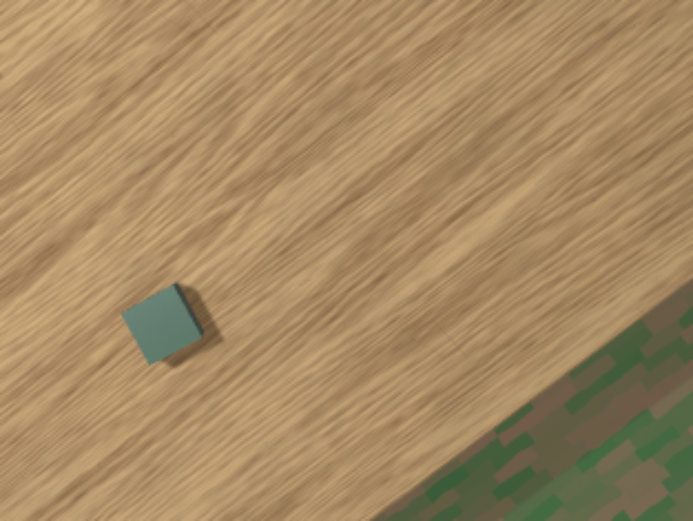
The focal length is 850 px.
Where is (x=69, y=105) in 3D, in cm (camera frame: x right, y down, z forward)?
(-15.1, -8.5, 45.0)

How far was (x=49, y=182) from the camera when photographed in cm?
44.9

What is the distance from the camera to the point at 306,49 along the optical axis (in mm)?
466

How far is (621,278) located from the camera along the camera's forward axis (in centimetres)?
49.1

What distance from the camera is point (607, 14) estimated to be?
0.49 meters

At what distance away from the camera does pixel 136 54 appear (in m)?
0.45

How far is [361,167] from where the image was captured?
1.546ft

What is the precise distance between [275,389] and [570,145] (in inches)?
8.16

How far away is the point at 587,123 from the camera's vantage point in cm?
48.6

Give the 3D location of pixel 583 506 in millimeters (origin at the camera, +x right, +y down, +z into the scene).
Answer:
(310, 328, 1176)

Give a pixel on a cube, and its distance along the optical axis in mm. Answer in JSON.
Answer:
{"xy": [162, 324], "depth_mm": 429}

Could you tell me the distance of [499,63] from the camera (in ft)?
1.57
